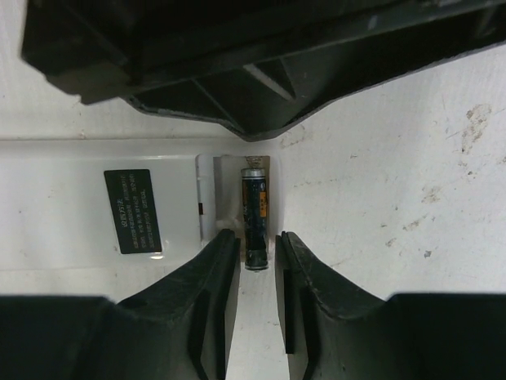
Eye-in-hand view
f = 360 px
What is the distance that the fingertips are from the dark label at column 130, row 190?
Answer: 5.4 centimetres
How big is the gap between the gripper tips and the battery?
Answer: 1.9 centimetres
